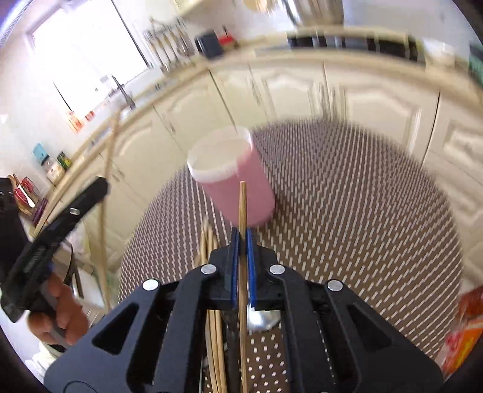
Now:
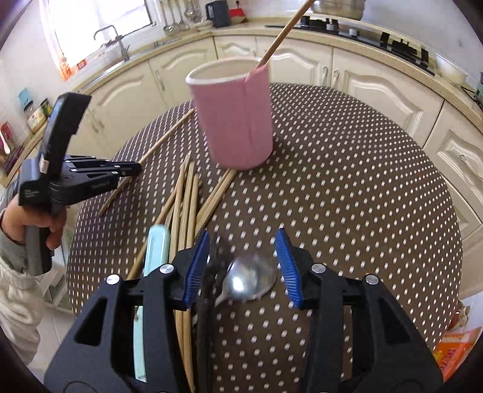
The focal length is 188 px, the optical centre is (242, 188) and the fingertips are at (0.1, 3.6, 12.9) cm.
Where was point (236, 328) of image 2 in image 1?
[255, 350]
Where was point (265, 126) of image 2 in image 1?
[263, 191]
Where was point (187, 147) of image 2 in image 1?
[204, 207]
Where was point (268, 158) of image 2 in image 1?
[272, 216]
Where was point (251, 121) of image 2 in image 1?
[247, 194]
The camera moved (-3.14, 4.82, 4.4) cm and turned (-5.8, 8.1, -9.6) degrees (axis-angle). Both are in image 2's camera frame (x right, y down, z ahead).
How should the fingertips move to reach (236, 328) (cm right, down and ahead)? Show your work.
In image 1: (255, 350)
Lens distortion: too large to triangulate
Depth ≈ 12.0 cm
Right of the camera ≈ -0.5 cm
Down from the camera ≈ 11.3 cm
Offset = (right, down, depth) - fingertips = (-0.5, 11.3, 12.0) - (0.1, 3.6, 12.9) = (-0.6, 7.7, -0.9) cm
Is that point where the fingertips would close? no
